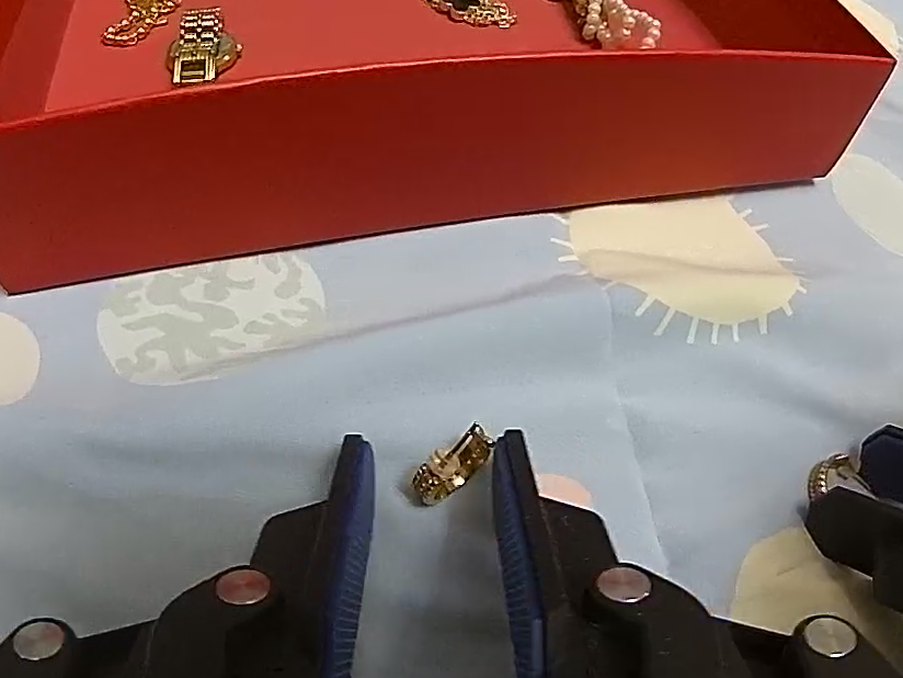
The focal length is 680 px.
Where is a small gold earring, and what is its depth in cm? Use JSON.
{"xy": [448, 464], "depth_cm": 12.7}
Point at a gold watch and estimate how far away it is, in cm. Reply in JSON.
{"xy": [202, 46], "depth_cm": 18.3}
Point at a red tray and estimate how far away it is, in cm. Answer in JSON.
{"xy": [413, 165], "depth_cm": 14.4}
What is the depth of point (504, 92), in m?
0.13
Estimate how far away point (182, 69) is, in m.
0.18
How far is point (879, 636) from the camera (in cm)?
11.2
